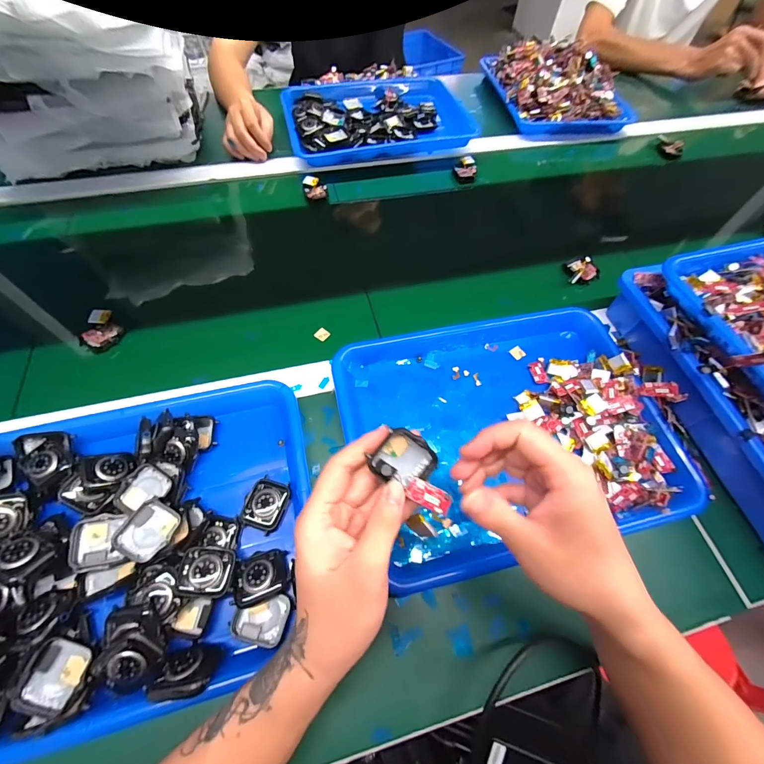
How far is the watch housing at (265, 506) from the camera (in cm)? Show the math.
Opposite edges: (275, 481), (256, 529)
True span ≈ 4.8 cm
Span in pixels = √((275 − 256)² + (529 − 481)²) = 52 px
Focal length ≈ 350 px
Depth = focal length × true span / span in pixels = 350 × 4.8 / 52 = 32.3 cm
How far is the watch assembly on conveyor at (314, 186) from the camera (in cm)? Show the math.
Opposite edges: (314, 176), (314, 201)
True span ≈ 4.2 cm
Span in pixels = 201 − 176 = 25 px
Depth = focal length × true span / span in pixels = 350 × 4.2 / 25 = 58.8 cm
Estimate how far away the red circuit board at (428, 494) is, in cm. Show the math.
Opposite edges: (406, 485), (449, 507)
True span ≈ 3.4 cm
Span in pixels = √((449 − 406)² + (507 − 485)²) = 48 px
Depth = focal length × true span / span in pixels = 350 × 3.4 / 48 = 24.8 cm
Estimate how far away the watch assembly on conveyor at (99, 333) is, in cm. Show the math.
Opposite edges: (112, 311), (93, 352)
True span ≈ 5.5 cm
Span in pixels = √((112 − 93)² + (352 − 311)²) = 45 px
Depth = focal length × true span / span in pixels = 350 × 5.5 / 45 = 42.8 cm
